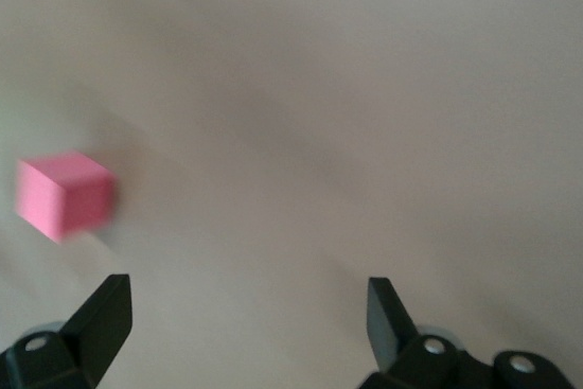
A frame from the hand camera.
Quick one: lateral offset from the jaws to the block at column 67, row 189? To line the gripper up with the block at column 67, row 189, it needs to move 183 mm left.
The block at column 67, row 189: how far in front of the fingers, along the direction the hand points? Along where the gripper points, the separation between its tips and the block at column 67, row 189 is 213 mm.
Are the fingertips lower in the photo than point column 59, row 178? Yes.
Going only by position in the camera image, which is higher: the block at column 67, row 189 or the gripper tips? The block at column 67, row 189 is higher in the camera image.
